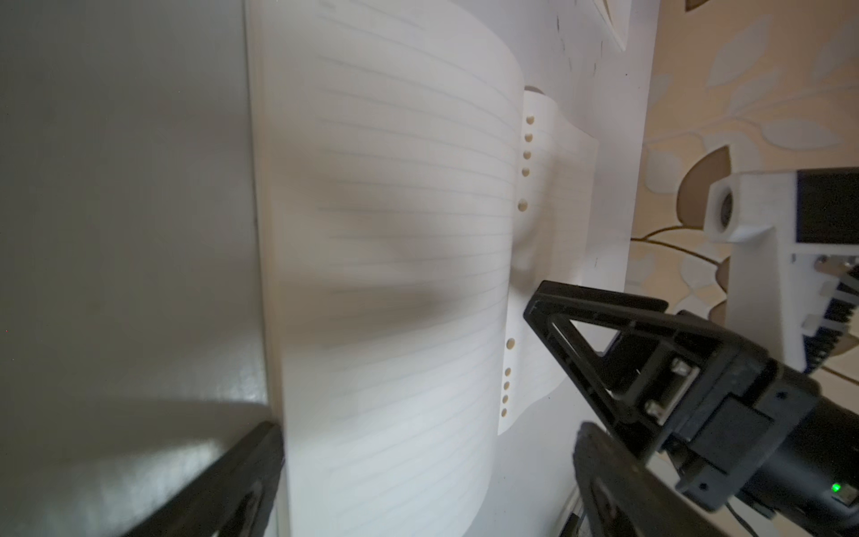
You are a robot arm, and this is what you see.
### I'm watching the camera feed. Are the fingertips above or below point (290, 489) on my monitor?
above

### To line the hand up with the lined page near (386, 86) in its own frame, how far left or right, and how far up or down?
0.6 inches to the left; 3.7 inches up

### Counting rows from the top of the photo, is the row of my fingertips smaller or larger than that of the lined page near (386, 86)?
larger

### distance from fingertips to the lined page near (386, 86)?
4.5 inches

